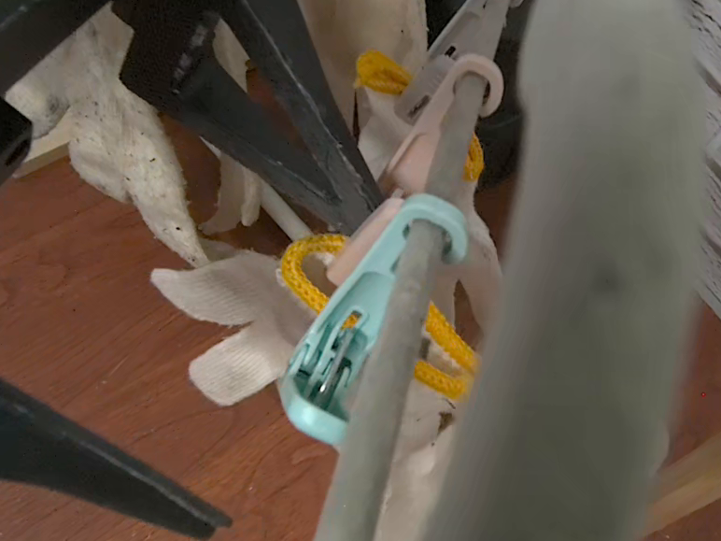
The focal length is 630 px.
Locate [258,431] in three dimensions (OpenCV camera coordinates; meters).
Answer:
(-0.058, 0.092, 0.394)

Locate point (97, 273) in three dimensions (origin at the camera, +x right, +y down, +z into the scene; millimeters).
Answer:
(-159, 3, 430)

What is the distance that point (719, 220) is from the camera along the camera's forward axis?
0.47 meters

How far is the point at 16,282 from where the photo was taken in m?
0.42

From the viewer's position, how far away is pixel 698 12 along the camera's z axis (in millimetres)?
417

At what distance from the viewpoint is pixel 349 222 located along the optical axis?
166mm

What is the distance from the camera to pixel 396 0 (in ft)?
1.14

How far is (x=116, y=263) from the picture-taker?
1.424ft

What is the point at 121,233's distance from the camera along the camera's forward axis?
0.45m

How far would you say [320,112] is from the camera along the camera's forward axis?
0.14 metres

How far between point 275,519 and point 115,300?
16.2 centimetres

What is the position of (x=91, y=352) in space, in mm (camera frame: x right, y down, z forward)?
(-154, 47, 405)

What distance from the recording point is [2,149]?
133mm
